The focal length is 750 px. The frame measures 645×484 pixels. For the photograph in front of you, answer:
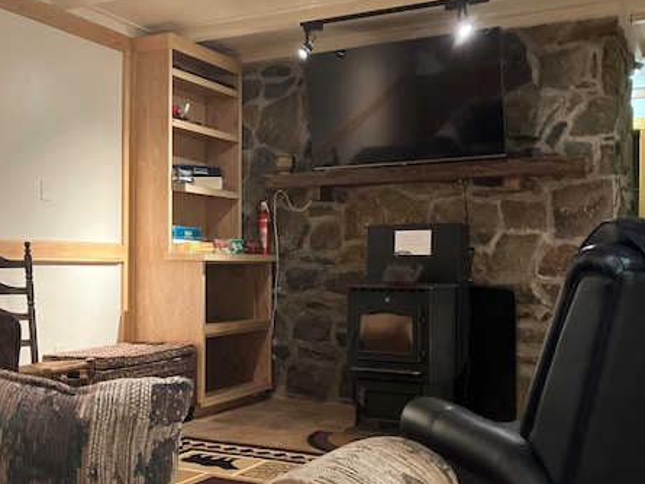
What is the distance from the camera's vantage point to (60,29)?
4.09m

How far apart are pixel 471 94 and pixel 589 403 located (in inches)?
121

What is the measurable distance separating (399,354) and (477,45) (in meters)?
1.75

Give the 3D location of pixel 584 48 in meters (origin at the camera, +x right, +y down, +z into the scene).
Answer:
(1.45, -1.07, 4.17)

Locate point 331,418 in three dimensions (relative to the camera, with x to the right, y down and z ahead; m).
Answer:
(0.05, 1.04, 4.36)

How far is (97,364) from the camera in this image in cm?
363

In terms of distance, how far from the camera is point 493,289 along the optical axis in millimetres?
4312

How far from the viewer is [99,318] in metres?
4.30

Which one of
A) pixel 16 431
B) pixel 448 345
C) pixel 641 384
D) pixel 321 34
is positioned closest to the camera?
pixel 16 431

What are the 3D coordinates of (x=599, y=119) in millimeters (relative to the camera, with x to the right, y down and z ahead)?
(1524, -672, 4126)

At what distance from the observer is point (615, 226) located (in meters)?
1.36

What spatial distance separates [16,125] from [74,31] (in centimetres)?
69

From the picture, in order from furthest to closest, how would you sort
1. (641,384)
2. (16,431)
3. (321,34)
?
(321,34) > (641,384) > (16,431)

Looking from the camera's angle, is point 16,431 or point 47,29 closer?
point 16,431

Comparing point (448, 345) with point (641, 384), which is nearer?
point (641, 384)

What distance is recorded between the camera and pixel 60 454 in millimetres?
732

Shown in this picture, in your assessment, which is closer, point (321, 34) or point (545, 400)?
point (545, 400)

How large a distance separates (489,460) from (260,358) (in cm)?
346

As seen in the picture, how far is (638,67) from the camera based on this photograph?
4.80 metres

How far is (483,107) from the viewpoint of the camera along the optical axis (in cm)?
418

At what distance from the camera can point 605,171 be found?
4.09 metres

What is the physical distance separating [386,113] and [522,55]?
84 cm

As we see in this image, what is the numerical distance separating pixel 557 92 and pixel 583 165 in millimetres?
473
